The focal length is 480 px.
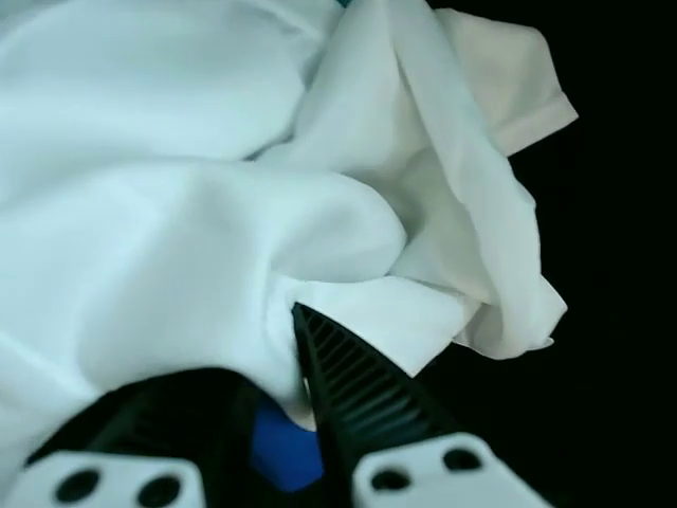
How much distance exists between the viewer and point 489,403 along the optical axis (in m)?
0.25

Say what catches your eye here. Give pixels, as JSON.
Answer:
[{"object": "white shirt", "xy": [190, 212]}]

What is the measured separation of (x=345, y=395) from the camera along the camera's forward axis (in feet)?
0.38

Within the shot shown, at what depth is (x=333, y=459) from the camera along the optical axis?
0.339 feet

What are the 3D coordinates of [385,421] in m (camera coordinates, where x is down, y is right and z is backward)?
(0.036, 0.011, -0.106)

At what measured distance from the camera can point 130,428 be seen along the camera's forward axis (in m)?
0.10

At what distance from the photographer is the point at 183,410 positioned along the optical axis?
0.11 meters

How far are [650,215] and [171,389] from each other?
255 millimetres

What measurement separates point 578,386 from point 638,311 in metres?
0.05

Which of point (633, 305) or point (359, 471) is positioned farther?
point (633, 305)

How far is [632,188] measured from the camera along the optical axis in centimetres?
25.9

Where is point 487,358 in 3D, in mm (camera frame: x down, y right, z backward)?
(53, 79, -254)

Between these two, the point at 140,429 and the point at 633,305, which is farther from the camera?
the point at 633,305

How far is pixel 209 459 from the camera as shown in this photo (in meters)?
0.10

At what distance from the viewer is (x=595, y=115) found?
0.870 feet

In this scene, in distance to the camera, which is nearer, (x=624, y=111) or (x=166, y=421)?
(x=166, y=421)

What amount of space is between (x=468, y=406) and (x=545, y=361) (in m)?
0.05

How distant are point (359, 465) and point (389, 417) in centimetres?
1.6
